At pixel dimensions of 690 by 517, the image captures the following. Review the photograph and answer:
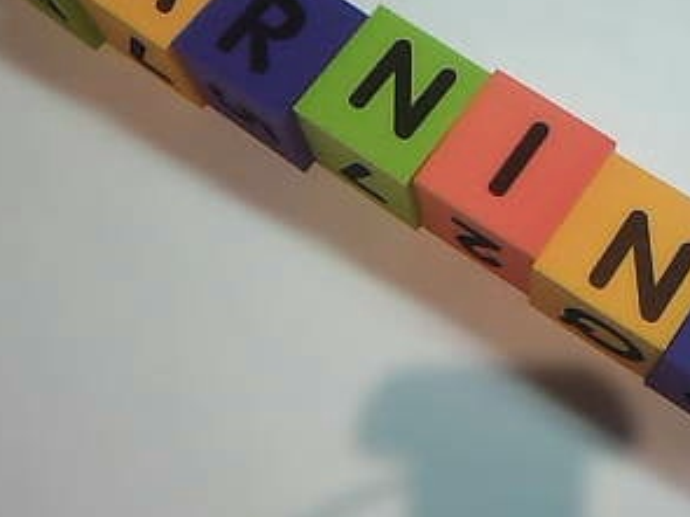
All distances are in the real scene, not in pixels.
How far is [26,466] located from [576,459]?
0.194 meters

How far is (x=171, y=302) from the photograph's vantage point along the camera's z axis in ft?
1.346

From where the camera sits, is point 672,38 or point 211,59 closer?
point 211,59

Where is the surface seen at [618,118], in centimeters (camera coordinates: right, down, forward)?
(10.7, -5.5, 40.7)

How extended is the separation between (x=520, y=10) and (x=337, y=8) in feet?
0.289

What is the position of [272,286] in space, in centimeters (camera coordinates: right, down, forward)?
(-2.7, 1.0, 40.7)

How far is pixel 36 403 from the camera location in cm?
40.6

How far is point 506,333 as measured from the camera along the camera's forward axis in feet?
1.277

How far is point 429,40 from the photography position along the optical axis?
37.2 centimetres

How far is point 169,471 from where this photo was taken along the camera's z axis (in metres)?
0.392

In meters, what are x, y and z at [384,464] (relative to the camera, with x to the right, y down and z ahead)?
(0.014, 0.073, 0.382)

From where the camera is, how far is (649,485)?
366 mm

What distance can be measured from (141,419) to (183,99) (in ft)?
0.416

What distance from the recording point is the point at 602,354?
0.382 m

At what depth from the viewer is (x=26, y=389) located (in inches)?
16.07

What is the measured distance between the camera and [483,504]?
1.223 ft

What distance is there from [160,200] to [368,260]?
85 millimetres

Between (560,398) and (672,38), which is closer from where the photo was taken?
(560,398)

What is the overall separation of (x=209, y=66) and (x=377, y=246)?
0.091 metres

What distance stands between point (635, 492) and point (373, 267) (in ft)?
0.411

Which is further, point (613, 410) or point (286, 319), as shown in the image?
point (286, 319)
